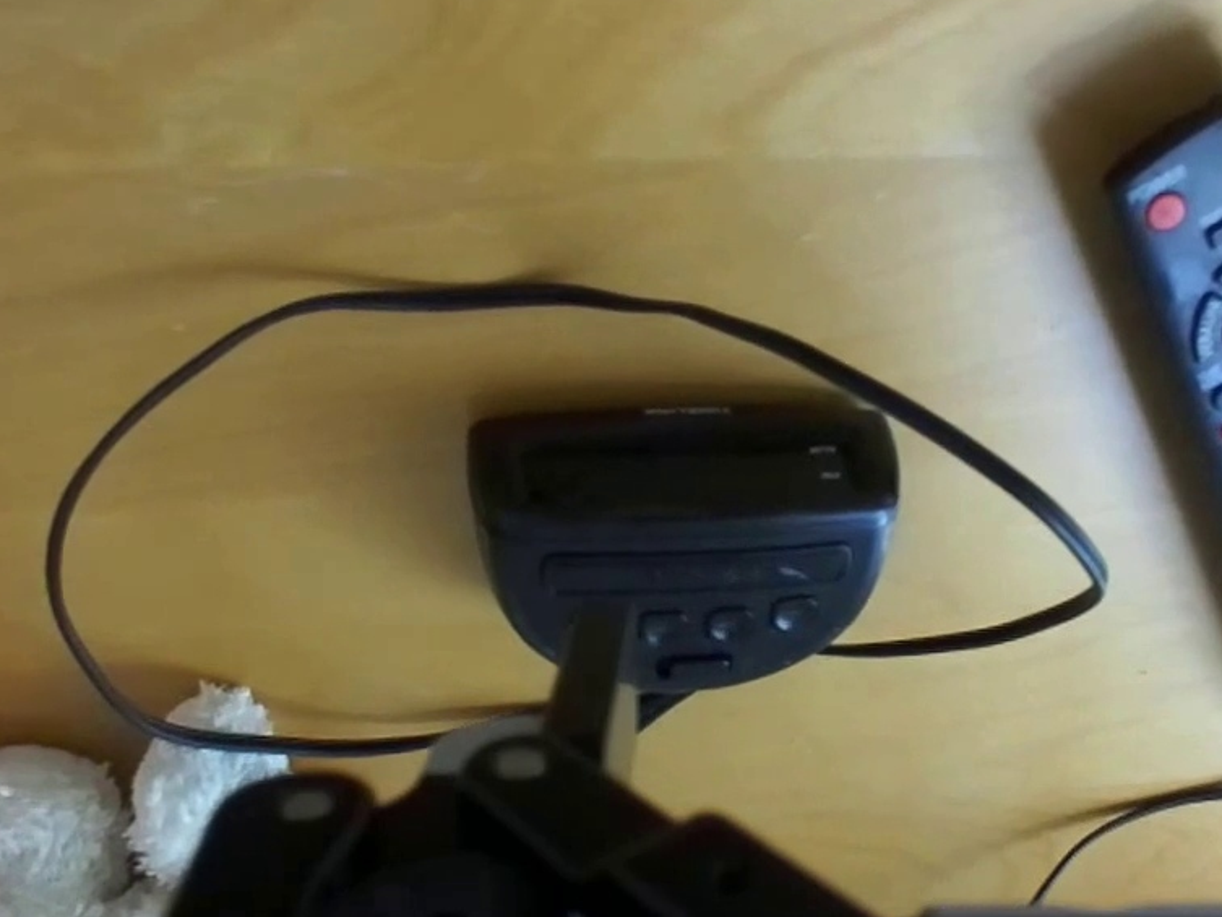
the black alarm clock at column 693, row 510 distance from lens ... 26.5 centimetres
width of the black alarm clock at column 693, row 510 in scene ... 9.1 centimetres
